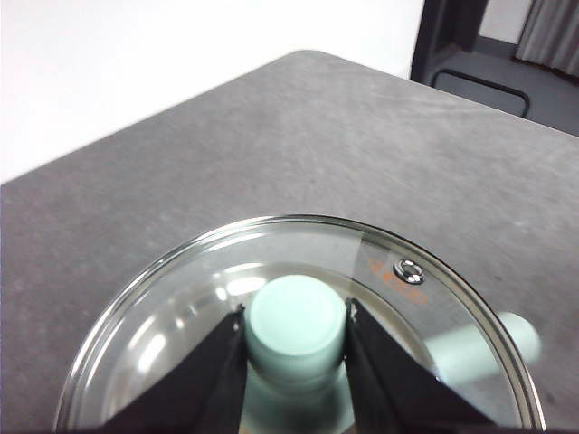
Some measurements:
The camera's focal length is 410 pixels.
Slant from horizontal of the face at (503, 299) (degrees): 0
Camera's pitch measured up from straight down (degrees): 47
